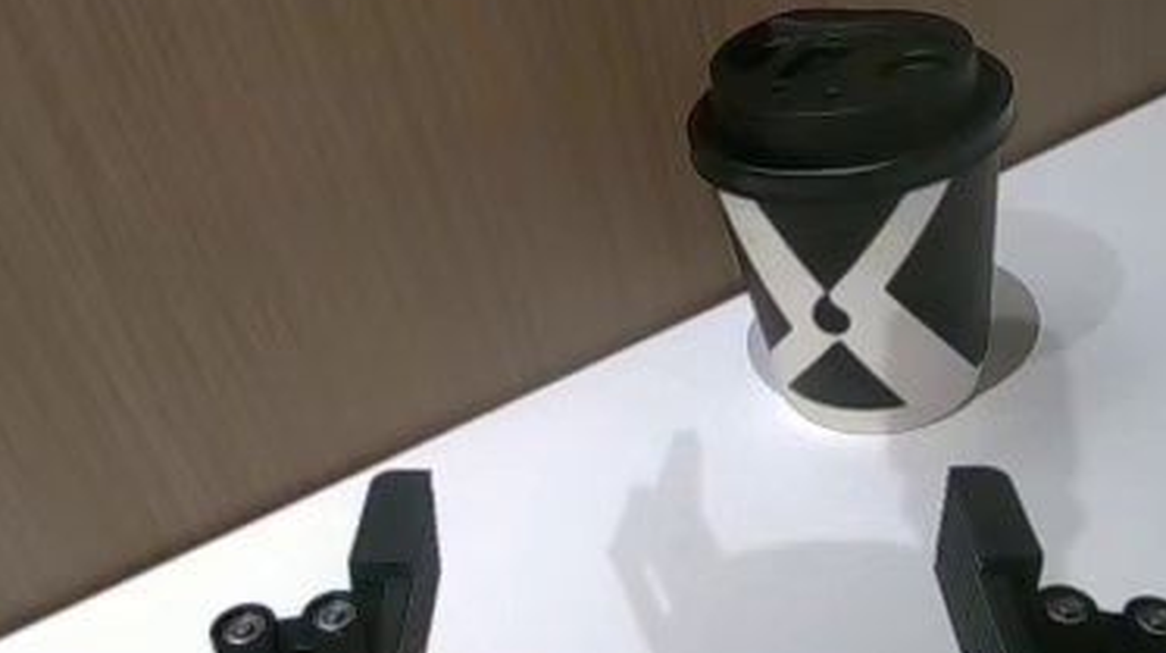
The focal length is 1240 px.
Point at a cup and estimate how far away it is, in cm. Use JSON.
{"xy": [845, 126], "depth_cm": 30.5}
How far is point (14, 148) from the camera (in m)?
0.32
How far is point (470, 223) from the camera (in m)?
0.39
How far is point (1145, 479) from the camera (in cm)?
32.1
